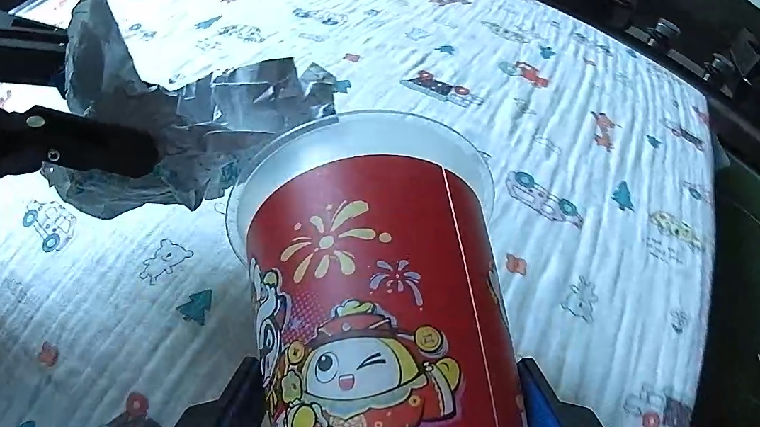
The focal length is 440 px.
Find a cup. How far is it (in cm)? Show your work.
Pixel: (357, 221)
Opposite edges: (264, 385), (507, 333)
Span in the image = √((507 − 264)² + (385 − 333)²) = 249 px
Physical span ≈ 5.7 cm
Distance from the camera = focal length × physical span / span in the image = 440 × 5.7 / 249 = 10.1 cm
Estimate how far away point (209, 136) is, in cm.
14.5
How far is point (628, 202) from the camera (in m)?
0.259
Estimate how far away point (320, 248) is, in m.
0.096
